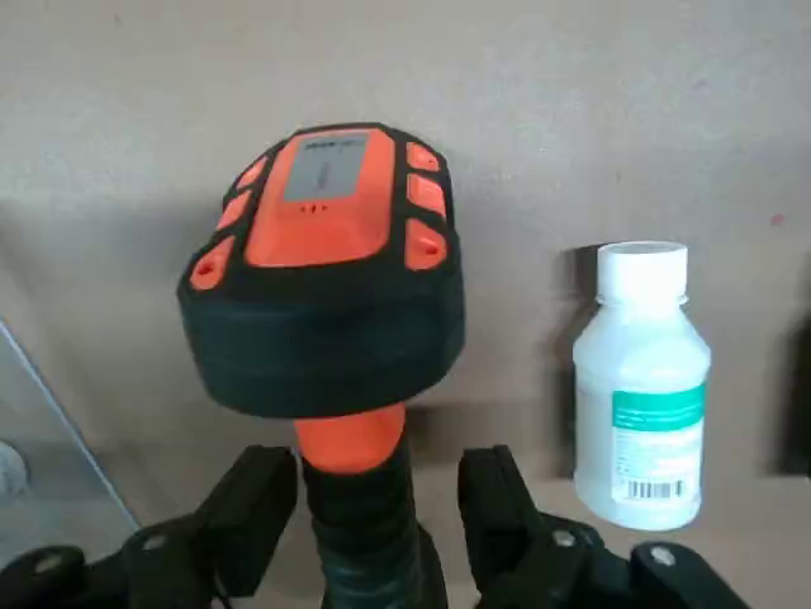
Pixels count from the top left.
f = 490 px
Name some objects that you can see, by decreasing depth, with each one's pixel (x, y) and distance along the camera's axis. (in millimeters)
- white plastic bottle: [643, 368]; 162 mm
- black object: [374, 552]; 137 mm
- orange black handheld device: [326, 293]; 99 mm
- black object: [373, 333]; 99 mm

